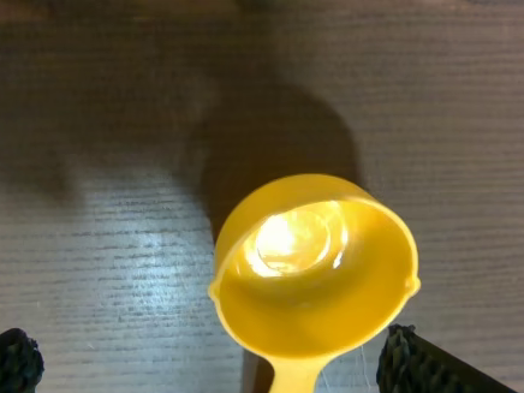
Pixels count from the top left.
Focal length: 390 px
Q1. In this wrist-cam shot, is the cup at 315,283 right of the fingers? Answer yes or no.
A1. yes

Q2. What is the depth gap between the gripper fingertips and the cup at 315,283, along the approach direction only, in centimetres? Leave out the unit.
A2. 5.6

